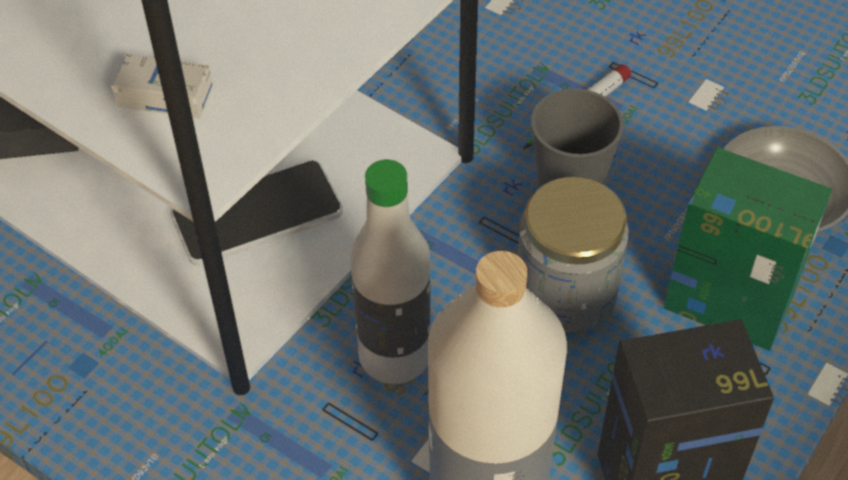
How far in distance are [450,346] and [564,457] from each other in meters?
0.275

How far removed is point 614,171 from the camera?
1.257m

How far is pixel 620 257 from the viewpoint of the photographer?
3.581 feet

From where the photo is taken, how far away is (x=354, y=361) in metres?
1.137

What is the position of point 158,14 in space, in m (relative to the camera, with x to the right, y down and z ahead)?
(-0.151, -0.128, 0.780)

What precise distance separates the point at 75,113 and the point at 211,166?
117 millimetres

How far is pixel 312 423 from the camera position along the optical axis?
110.2 centimetres

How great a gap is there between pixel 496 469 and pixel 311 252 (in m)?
0.349

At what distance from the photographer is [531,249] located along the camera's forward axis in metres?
1.089

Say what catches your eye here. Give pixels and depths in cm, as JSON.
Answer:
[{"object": "bottle", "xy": [494, 379], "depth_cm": 83.7}, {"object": "box", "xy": [744, 245], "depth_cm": 105.5}]

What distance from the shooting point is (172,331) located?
1148 mm

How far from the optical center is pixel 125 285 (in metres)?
1.176

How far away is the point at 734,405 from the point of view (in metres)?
0.918

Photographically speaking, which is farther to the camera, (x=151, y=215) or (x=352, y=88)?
(x=151, y=215)

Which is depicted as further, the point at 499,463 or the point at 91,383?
the point at 91,383

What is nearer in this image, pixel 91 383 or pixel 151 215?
pixel 91 383

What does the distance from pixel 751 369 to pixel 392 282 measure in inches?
10.41

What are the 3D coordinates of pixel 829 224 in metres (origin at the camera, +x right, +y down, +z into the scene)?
(0.350, -0.013, 1.182)
